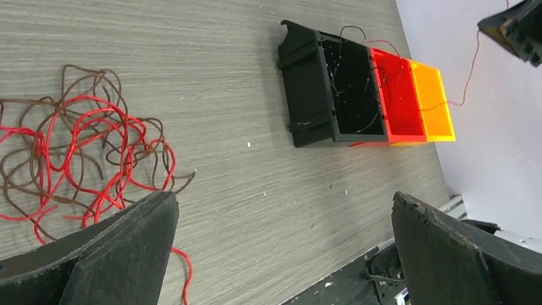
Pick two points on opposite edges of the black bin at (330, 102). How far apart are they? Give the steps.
True size ≈ 13.2 cm
Edge pixels: (285, 89), (374, 74)
Size in pixels = √((374 - 285)² + (89 - 74)²) = 90 px
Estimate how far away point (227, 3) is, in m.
0.469
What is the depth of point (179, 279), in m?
0.352
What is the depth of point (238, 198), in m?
0.419
